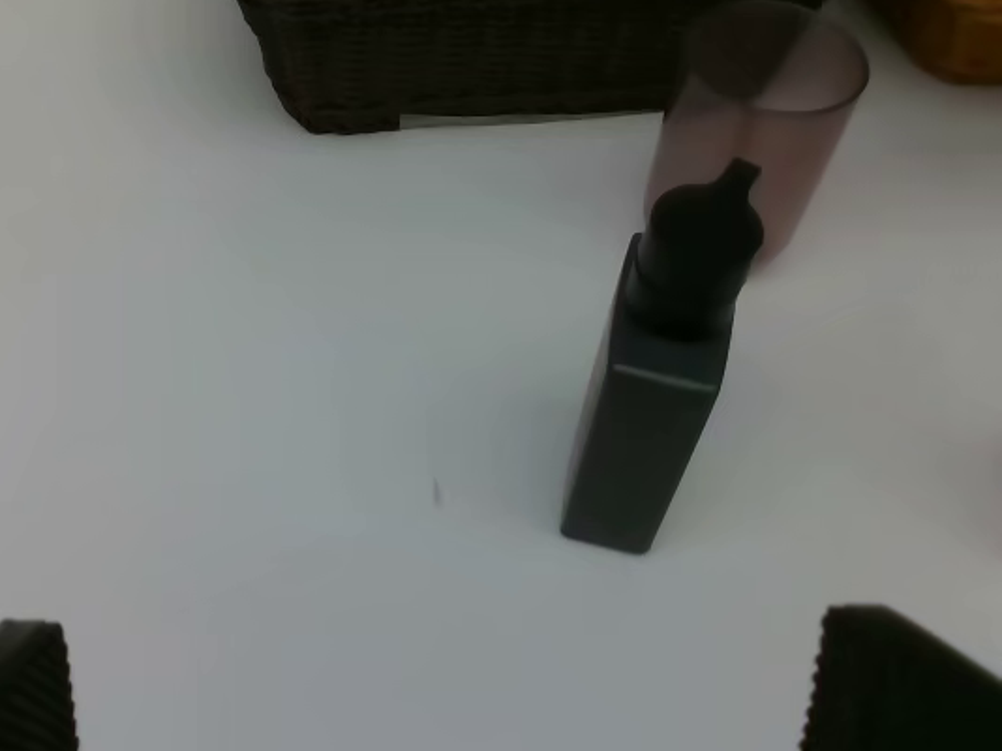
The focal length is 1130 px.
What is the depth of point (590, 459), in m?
0.368
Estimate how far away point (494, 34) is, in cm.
48.4
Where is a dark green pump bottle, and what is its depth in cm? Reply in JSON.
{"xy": [657, 402], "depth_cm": 33.3}
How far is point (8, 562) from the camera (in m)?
0.396
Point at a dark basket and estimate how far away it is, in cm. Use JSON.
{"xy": [550, 25], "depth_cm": 48.3}
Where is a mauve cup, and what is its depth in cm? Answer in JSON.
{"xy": [759, 121], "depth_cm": 42.2}
